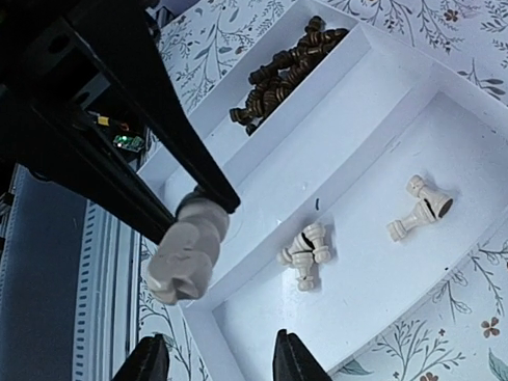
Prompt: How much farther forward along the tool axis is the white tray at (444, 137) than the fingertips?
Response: about 5.4 in

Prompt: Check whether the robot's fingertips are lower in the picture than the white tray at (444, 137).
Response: yes

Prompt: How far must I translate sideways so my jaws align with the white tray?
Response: 6.4 in right

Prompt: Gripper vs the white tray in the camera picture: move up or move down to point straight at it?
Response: up

